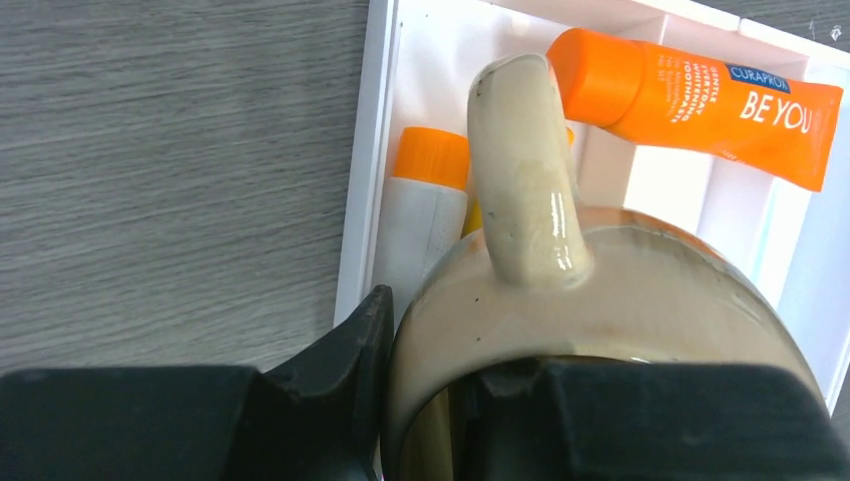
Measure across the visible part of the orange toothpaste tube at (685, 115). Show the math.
Physical size ≈ 3.1 cm
Endpoints: (678, 147), (700, 56)
Size in the image = √((700 − 678)² + (147 − 56)²) = 94 px
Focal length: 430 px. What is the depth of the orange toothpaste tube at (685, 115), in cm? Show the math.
Distance = focal length × physical size / size in the image = 430 × 3.1 / 94 = 14.2 cm
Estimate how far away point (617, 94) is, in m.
0.14
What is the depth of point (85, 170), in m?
0.14
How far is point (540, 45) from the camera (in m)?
0.18
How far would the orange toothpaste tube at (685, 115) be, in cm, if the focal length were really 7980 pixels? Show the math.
Distance = focal length × physical size / size in the image = 7980 × 3.1 / 94 = 263.2 cm
